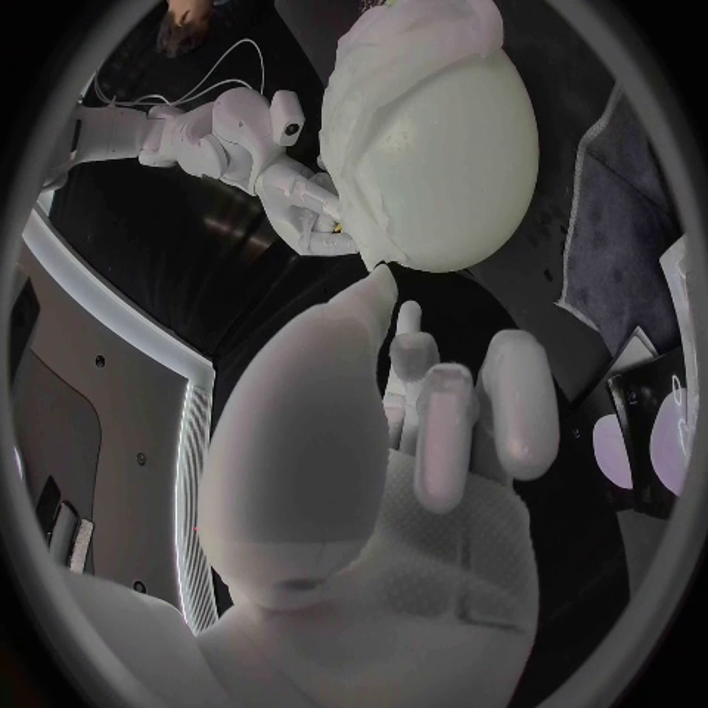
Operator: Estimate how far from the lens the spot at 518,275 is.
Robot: roughly 18.3cm
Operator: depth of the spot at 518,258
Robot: roughly 17.7cm
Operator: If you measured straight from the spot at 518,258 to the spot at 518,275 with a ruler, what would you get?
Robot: roughly 1.5cm
